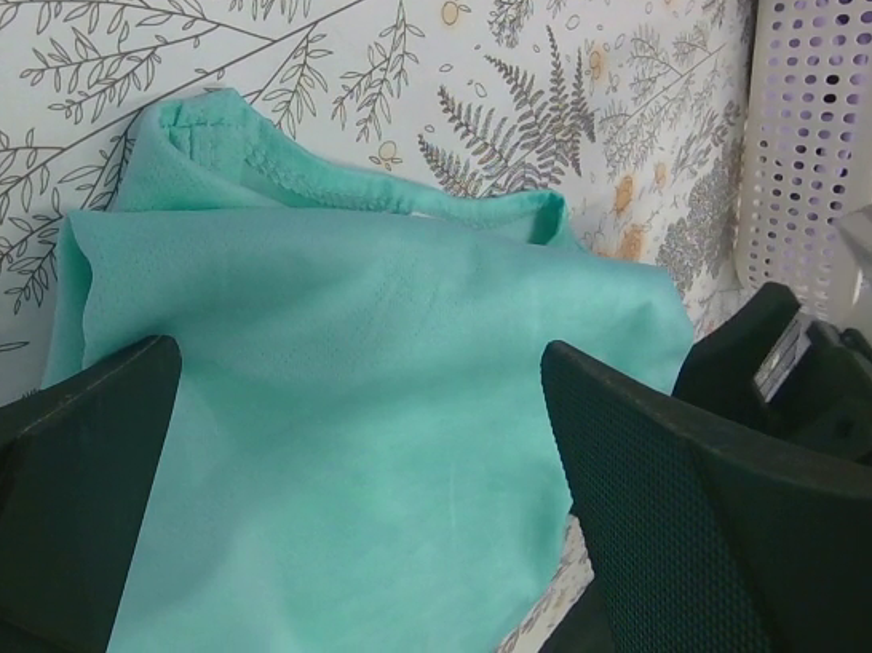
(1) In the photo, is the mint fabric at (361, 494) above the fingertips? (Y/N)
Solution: N
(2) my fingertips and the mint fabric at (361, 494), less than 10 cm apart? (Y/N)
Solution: Y
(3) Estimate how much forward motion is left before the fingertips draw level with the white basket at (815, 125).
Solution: 24.7 cm
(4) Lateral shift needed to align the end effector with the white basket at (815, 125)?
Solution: Right: 29.0 cm
